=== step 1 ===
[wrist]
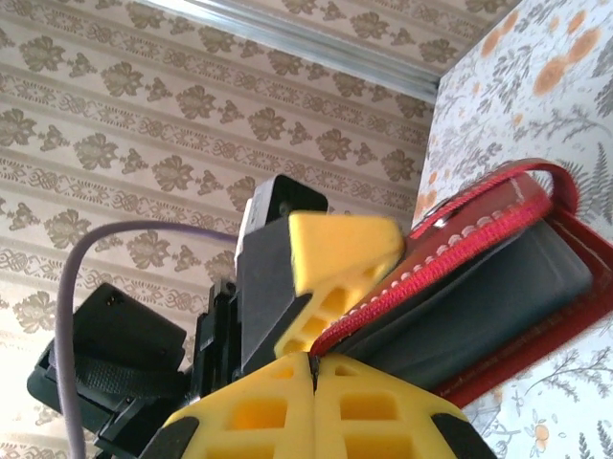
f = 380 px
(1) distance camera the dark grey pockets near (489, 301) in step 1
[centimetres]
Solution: 8.5cm
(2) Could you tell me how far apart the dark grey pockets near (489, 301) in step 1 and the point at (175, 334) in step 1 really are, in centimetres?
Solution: 18.4cm
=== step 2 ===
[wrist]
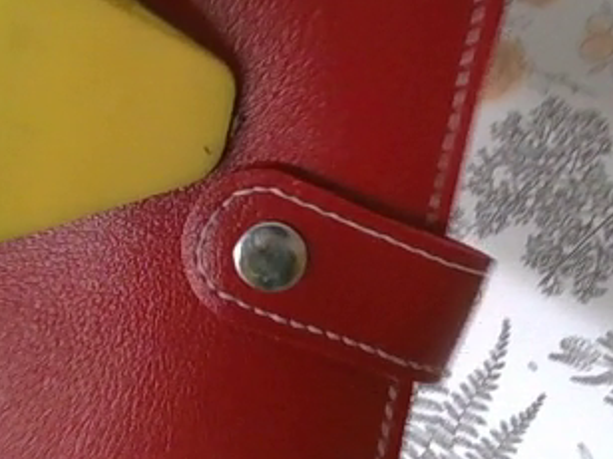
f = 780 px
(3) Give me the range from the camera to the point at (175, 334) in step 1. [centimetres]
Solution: 21.8cm
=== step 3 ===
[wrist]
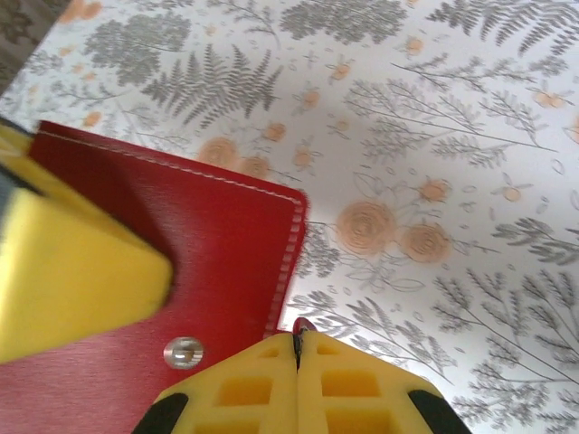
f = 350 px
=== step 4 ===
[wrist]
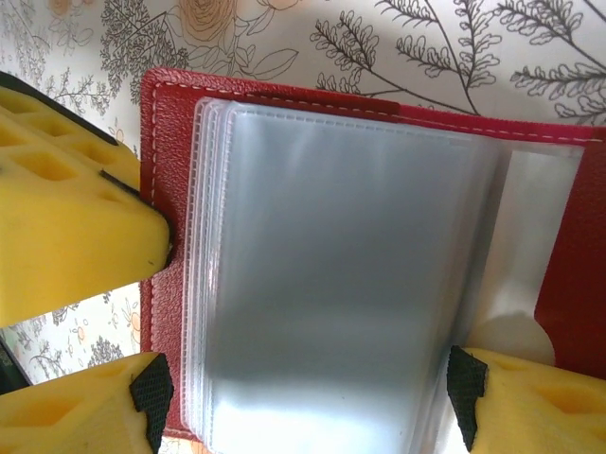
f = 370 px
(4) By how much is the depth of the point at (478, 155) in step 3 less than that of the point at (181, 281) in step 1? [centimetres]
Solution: 39.0cm
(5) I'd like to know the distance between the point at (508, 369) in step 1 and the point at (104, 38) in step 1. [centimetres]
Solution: 81.5cm
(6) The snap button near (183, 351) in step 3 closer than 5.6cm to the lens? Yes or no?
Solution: no
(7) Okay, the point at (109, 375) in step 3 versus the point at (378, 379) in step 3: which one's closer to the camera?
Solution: the point at (378, 379) in step 3
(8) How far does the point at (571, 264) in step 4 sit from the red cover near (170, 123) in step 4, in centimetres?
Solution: 9.4cm
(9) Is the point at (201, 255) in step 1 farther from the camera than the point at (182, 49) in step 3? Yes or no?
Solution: yes
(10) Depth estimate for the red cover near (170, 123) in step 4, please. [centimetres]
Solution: 8.6cm
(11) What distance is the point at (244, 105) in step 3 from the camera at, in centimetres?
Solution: 32.6cm
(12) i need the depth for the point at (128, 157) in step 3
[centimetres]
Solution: 9.5cm
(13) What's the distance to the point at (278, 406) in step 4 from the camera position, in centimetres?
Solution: 9.3cm
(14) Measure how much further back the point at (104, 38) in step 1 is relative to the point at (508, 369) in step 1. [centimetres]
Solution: 58.9cm
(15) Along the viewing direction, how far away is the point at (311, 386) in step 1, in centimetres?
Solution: 7.3cm
